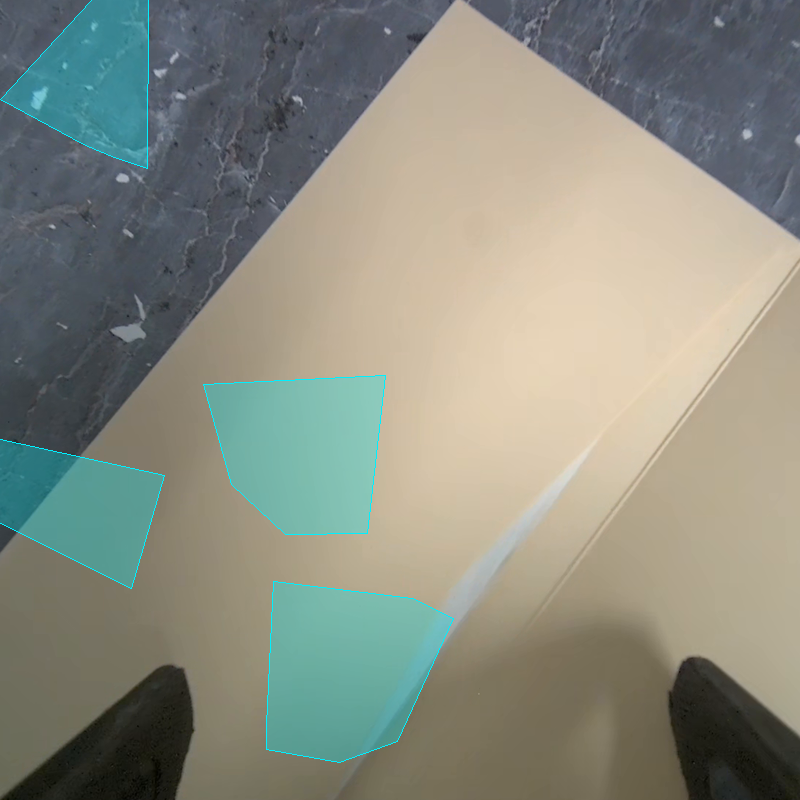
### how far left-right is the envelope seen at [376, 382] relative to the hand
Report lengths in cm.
left 1.2 cm

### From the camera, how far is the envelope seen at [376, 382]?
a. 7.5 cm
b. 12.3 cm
b

